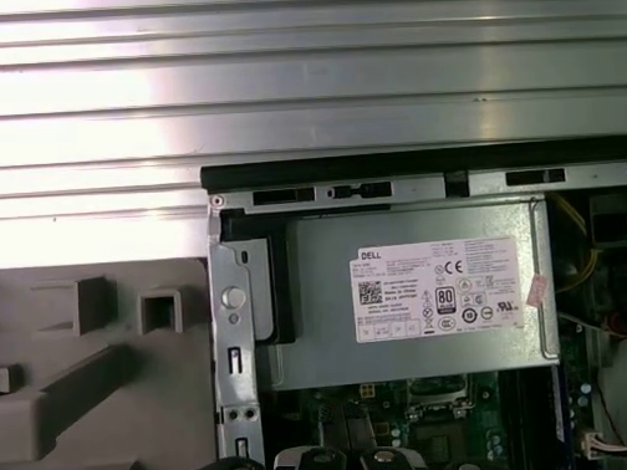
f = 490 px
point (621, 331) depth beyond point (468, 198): 0.128 metres
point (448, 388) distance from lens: 0.361 metres
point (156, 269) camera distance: 0.376 metres
